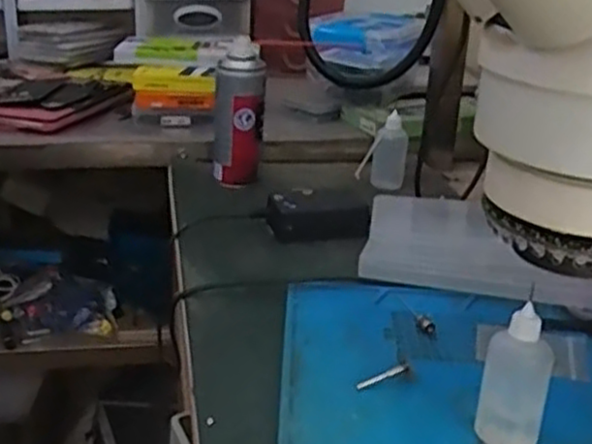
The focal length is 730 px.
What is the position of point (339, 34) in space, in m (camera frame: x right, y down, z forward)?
(0.052, -0.223, 0.873)

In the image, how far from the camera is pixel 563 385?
0.477 metres

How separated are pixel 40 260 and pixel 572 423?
0.759 metres

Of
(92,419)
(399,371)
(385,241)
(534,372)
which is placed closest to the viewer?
(534,372)

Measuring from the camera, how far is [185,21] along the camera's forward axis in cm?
95.9

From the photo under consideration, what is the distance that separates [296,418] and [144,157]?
0.434 meters

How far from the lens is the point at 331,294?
57.0 centimetres

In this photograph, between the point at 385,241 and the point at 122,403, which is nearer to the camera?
the point at 385,241

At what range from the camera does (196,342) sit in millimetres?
503

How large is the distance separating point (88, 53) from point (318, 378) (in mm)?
705

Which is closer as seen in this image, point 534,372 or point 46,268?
point 534,372

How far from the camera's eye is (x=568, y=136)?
0.295 metres

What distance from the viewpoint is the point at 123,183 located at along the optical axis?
1.070 m

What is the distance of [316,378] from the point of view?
47.4cm

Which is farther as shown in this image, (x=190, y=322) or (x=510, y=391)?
(x=190, y=322)

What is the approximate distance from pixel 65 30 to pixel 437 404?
77.7 cm

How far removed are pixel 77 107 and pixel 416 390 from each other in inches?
21.25

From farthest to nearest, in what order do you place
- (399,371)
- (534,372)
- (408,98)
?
(408,98)
(399,371)
(534,372)

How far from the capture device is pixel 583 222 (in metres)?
0.315

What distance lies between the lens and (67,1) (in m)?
1.013

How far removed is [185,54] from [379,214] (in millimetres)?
350

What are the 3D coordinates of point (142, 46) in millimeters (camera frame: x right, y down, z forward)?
(-179, -206, 849)

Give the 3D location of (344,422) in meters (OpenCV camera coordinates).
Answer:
(0.029, 0.119, 0.439)
